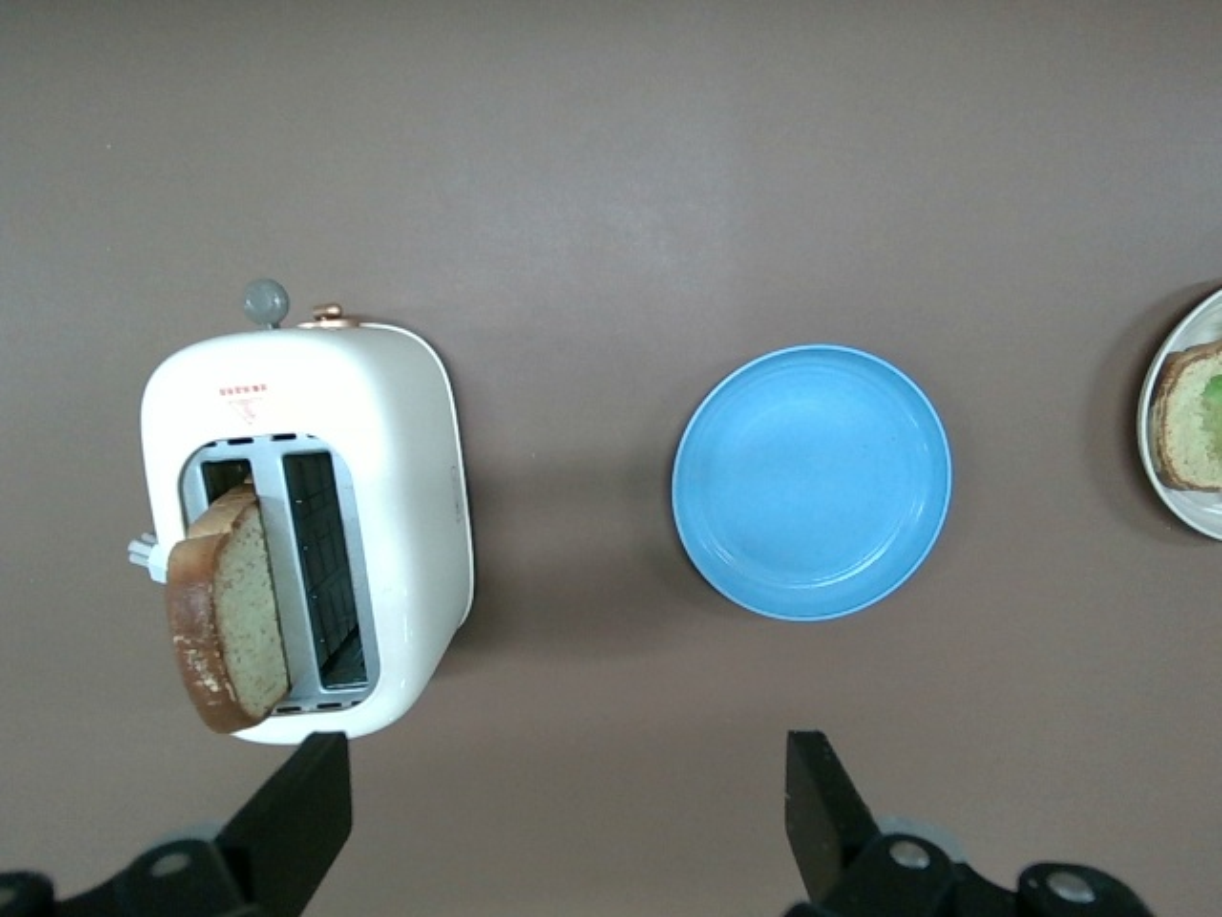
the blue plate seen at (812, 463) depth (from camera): 536 millimetres.
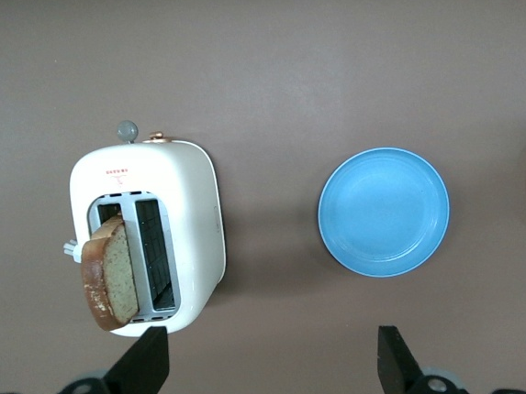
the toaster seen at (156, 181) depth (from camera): 381 millimetres.
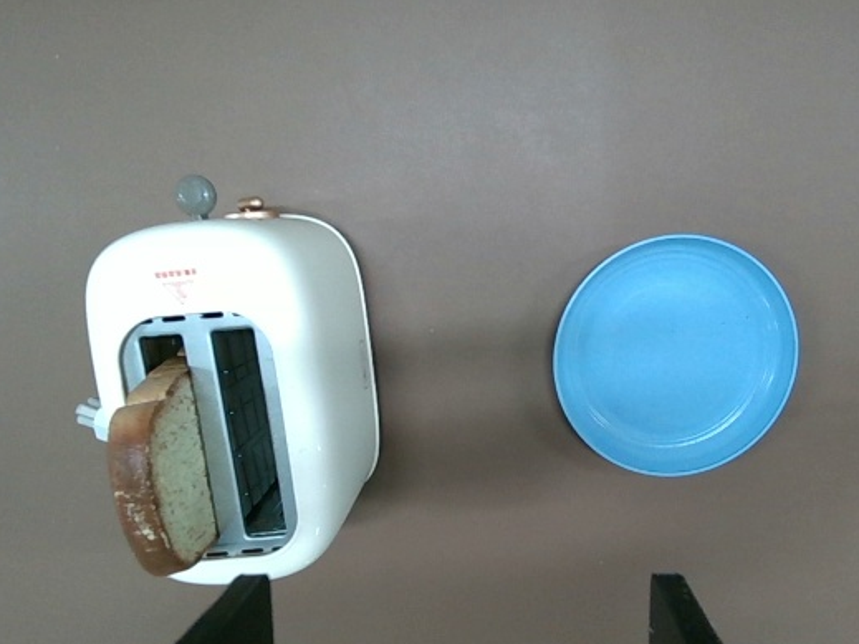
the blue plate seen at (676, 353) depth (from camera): 532 millimetres.
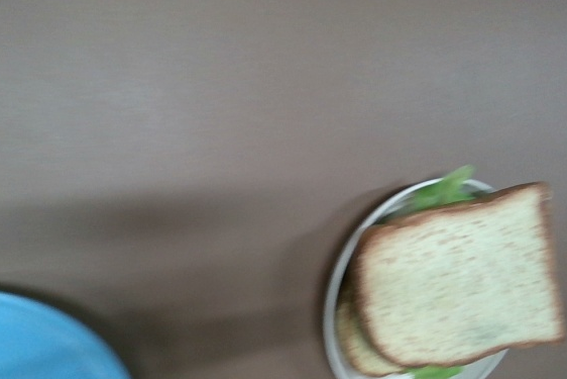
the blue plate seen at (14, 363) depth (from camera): 239 millimetres.
